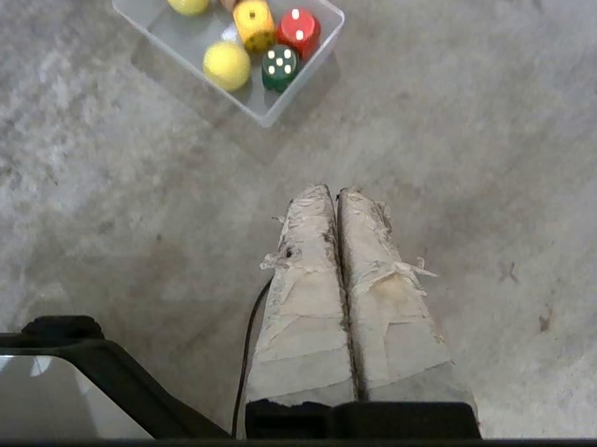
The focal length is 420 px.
Point (82, 341) appears at a camera distance of 0.391 metres.
From point (344, 156) to point (37, 12) it is 0.512 metres.
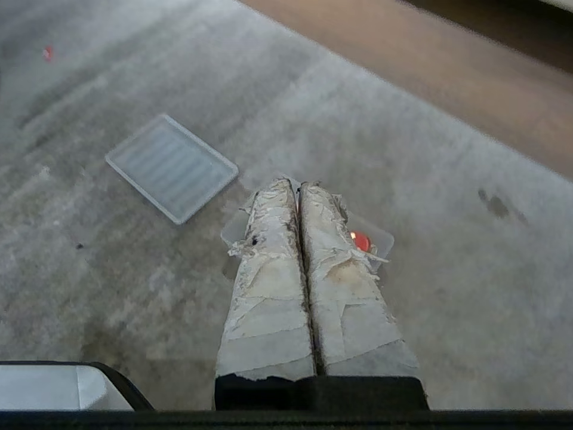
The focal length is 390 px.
Point (387, 256) appears at a camera distance of 0.720 metres.
From point (394, 18) to point (542, 395) it is 0.971 metres.
